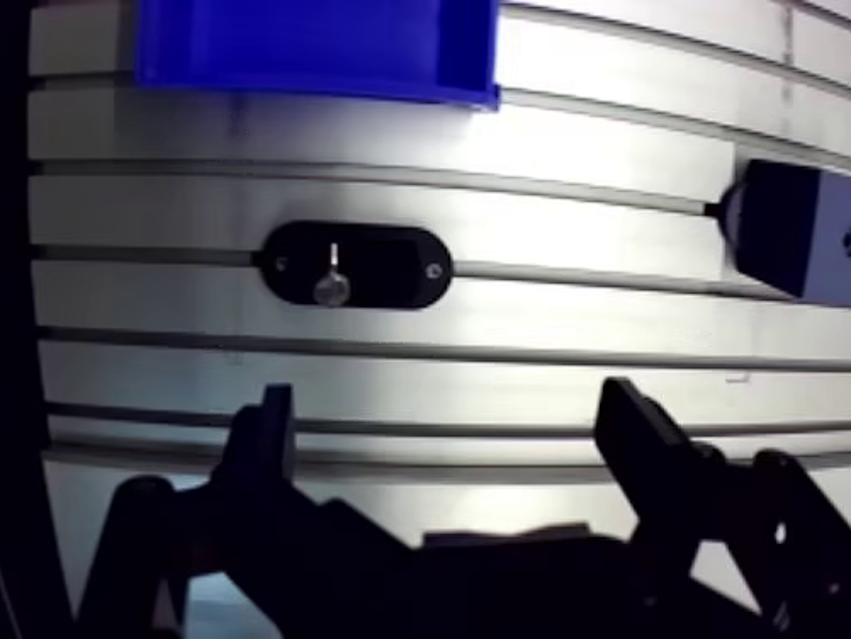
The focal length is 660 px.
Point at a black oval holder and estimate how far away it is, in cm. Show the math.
Location: (383, 265)
Edges: (350, 306), (354, 222)
Size in the image = √((354 - 350)² + (306 - 222)²) = 84 px
Actual size ≈ 4.5 cm
Distance = focal length · actual size / size in the image = 660 · 4.5 / 84 = 35.4 cm
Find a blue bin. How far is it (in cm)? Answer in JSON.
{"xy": [313, 46], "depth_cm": 32.6}
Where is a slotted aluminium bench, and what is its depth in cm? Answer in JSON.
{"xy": [467, 366], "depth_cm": 37.7}
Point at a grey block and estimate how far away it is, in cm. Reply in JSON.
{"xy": [790, 230], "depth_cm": 30.3}
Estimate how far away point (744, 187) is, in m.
0.337
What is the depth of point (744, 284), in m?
0.368
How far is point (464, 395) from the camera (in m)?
0.383
